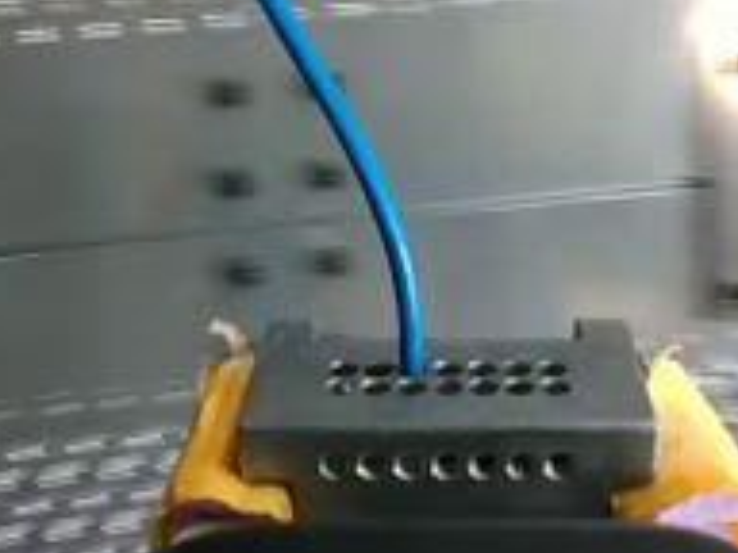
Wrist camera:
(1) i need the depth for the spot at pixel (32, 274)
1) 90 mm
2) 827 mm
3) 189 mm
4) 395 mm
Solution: 4)
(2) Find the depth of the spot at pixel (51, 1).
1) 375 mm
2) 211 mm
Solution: 1)
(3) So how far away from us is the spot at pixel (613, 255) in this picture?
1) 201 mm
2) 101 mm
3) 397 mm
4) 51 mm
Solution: 3)
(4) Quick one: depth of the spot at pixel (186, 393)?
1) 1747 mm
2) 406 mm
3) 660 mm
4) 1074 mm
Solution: 2)
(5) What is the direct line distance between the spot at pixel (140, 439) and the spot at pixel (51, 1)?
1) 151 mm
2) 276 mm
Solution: 1)
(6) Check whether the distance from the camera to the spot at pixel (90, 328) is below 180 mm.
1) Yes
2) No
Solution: 2)
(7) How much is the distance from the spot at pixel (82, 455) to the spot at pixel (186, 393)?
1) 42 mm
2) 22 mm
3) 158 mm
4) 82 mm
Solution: 1)
